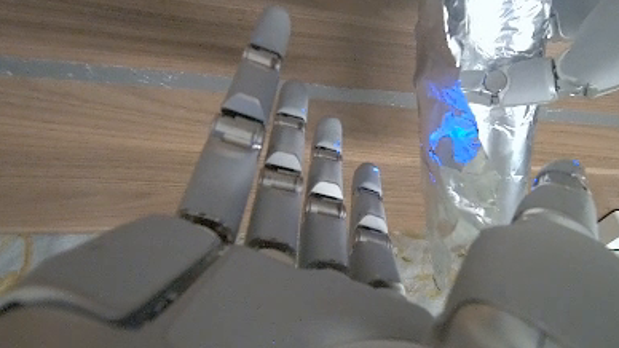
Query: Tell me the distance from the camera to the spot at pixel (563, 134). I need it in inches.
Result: The distance from the camera to the spot at pixel (563, 134) is 17.4 inches.
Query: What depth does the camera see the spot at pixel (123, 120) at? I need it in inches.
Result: The spot at pixel (123, 120) appears at a camera distance of 15.3 inches.
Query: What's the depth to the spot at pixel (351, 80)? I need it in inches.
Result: The range from the camera to the spot at pixel (351, 80) is 14.3 inches.
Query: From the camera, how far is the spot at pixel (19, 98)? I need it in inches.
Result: Along the camera's viewing axis, the spot at pixel (19, 98) is 14.3 inches out.
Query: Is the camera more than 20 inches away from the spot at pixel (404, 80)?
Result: No.
